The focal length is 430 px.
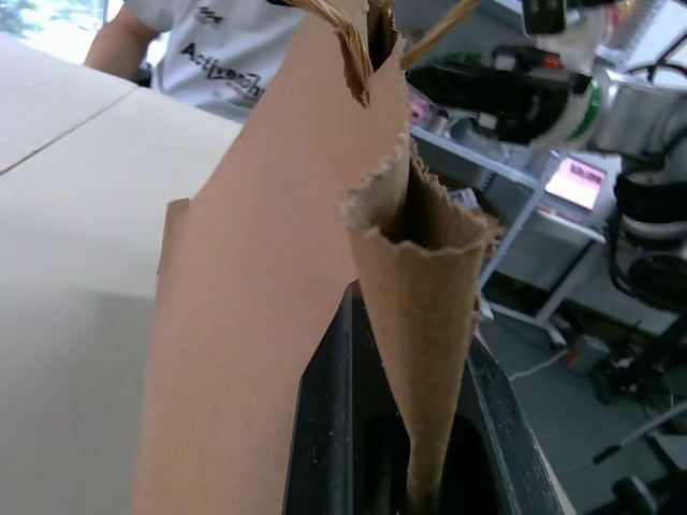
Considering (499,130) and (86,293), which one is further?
(499,130)

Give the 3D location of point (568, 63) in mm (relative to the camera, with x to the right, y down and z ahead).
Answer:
(171, -148, 319)

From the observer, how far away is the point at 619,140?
333mm

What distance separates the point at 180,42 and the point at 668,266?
0.814 metres

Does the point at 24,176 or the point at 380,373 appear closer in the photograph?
the point at 380,373

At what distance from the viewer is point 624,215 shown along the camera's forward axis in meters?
0.372

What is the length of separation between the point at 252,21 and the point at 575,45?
1.971 ft

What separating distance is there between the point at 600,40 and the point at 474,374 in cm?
36.3

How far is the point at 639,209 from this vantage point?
1.171 feet

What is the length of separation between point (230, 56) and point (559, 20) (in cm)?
62.6

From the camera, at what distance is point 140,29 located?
2.607 ft

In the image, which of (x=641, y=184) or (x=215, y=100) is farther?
(x=215, y=100)

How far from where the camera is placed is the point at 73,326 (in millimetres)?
210

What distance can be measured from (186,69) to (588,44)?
0.700 meters

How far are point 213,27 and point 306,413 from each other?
33.44 inches

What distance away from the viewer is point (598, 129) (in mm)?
330

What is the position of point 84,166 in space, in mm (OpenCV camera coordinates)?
(-212, -75, 342)

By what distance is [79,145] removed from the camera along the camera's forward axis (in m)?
0.369

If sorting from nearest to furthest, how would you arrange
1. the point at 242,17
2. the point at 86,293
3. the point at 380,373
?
the point at 380,373, the point at 86,293, the point at 242,17

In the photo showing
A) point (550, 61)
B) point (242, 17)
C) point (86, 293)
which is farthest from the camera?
point (242, 17)

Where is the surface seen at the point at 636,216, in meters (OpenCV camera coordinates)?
(0.252, -0.036, 0.360)

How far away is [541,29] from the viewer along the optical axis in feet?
1.024

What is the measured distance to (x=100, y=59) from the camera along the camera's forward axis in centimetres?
79.1
